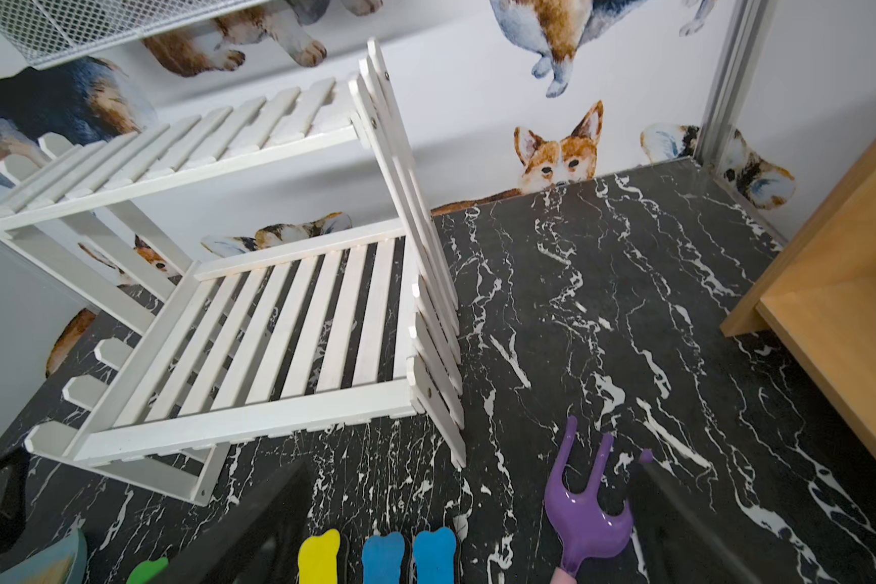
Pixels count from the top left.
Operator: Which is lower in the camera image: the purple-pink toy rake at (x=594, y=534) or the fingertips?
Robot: In the camera image, the purple-pink toy rake at (x=594, y=534) appears lower than the fingertips.
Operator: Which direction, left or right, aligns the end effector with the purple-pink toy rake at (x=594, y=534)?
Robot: Right.
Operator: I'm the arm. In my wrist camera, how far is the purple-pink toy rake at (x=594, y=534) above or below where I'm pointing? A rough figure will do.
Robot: 20 centimeters down in the tool frame.
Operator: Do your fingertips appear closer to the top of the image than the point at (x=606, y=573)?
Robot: Yes.
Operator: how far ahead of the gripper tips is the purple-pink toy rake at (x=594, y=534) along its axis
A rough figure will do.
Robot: About 10 centimeters, forward only.
